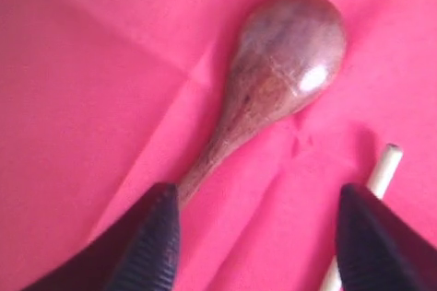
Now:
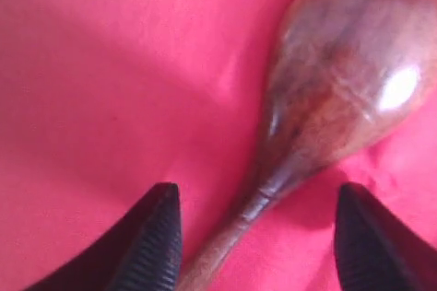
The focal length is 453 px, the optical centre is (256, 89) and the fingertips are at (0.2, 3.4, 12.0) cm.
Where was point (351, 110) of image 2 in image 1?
[283, 85]
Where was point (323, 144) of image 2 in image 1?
[264, 107]
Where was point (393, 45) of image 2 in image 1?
[309, 45]
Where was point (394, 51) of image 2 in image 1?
[310, 48]
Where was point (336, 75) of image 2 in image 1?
[273, 61]
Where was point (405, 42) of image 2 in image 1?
[317, 44]
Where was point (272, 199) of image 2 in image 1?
[230, 147]
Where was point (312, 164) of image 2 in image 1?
[257, 121]
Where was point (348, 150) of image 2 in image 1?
[280, 112]
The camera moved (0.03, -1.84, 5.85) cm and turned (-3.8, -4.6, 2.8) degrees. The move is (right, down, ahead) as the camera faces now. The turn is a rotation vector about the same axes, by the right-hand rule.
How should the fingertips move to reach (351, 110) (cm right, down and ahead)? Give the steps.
Same point in image 1: (283, 85)
Lens distortion: small
With the camera's turn undone = (283, 85) rotated by (3.8, 4.6, -2.8) degrees = (319, 53)
Disparity in y = 53 − 110 = -57 px
Pixels from centre = 53 − 89 = -36 px
Depth = (focal length × move down − pixels from centre × move ahead) ÷ disparity = (453 × (-1.84) − (-36) × 5.85) ÷ (-57) = (-833.52 − (-210.6)) ÷ (-57) = -622.92 ÷ (-57) = 10.9 cm
Right of the camera = (x − centre x) × depth ÷ focal length = (351 − 256) × 10.9 ÷ 453 = 2.3 cm
Down from the camera = (y − centre y) × depth ÷ focal length = (110 − 89) × 10.9 ÷ 453 = 0.5 cm
From the fingertips = (right, down, depth) − fingertips = (2.3, 0.5, 10.9) − (0.2, 3.4, 12.0) = (2.1, -2.9, -1.1) cm
Would the fingertips close on that exact spot? no
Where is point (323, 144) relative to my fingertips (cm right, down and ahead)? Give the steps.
Same point in image 1: (264, 107)
Lens distortion: small
With the camera's turn undone = (264, 107) rotated by (3.8, 4.6, -2.8) degrees = (301, 76)
Disparity in y = 76 − 144 = -68 px
Pixels from centre = 76 − 89 = -13 px
Depth = (focal length × move down − pixels from centre × move ahead) ÷ disparity = (453 × (-1.84) − (-13) × 5.85) ÷ (-68) = (-833.52 − (-76.05)) ÷ (-68) = -757.47 ÷ (-68) = 11.1 cm
Right of the camera = (x − centre x) × depth ÷ focal length = (323 − 256) × 11.1 ÷ 453 = 1.6 cm
Down from the camera = (y − centre y) × depth ÷ focal length = (144 − 89) × 11.1 ÷ 453 = 1.3 cm
From the fingertips = (right, down, depth) − fingertips = (1.6, 1.3, 11.1) − (0.2, 3.4, 12.0) = (1.4, -2.1, -0.9) cm
Would the fingertips close on that exact spot? no
